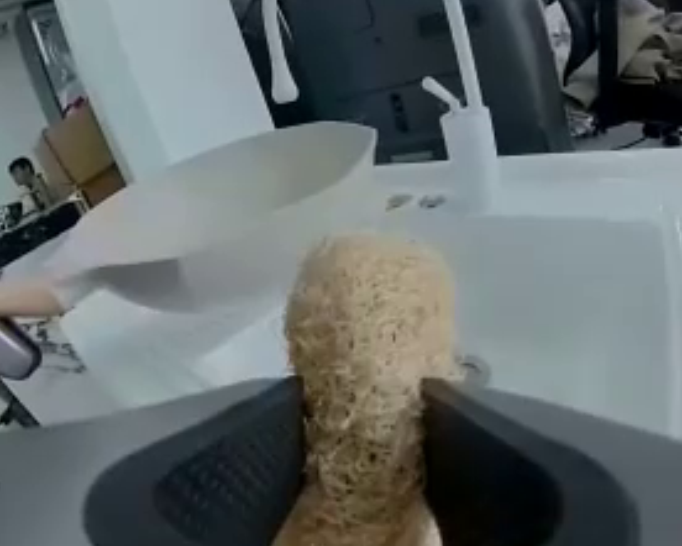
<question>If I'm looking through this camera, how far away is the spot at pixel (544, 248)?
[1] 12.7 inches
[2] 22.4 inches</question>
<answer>1</answer>
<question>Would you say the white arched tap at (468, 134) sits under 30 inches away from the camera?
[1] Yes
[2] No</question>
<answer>1</answer>
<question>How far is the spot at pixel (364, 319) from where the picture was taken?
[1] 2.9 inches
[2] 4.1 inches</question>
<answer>2</answer>
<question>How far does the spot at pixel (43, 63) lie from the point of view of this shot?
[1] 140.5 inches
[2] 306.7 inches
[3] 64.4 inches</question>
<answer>3</answer>
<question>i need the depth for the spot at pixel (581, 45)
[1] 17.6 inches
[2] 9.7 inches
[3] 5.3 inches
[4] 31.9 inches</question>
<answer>4</answer>
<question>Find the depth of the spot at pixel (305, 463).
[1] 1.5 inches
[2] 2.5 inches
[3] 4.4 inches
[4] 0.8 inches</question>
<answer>3</answer>
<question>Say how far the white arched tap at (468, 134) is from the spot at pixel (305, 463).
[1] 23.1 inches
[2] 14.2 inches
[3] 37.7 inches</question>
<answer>2</answer>
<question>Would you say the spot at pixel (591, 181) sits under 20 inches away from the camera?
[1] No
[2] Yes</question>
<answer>2</answer>
